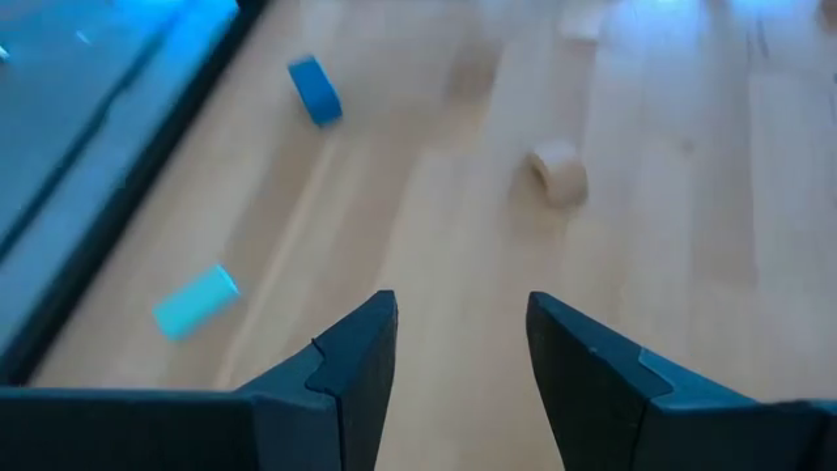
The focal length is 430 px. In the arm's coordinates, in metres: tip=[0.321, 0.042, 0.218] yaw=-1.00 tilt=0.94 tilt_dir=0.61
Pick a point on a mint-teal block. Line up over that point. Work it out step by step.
Mint-teal block: at (204, 296)
Where the gripper would land: (456, 442)
Error right in the picture ≈ -0.198 m
Error up in the picture ≈ 0.107 m
Picture right, in the arm's axes = (cos(yaw), sin(yaw)) = (cos(-1.00), sin(-1.00)) = (0.540, -0.841)
Picture up, in the arm's axes = (-sin(yaw), cos(yaw)) = (0.841, 0.540)
Move = error right · picture right + error up · picture up = -0.198 · (0.540, -0.841) + 0.107 · (0.841, 0.540) = (-0.017, 0.224) m
Goal = tip + move = (0.321, 0.042) + (-0.017, 0.224) = (0.304, 0.266) m
Distance to move = √((-0.017)² + 0.224²) = 0.225 m
Lined up before the move (within 0.02 m)? 0.225 ≥ 0.02, so no
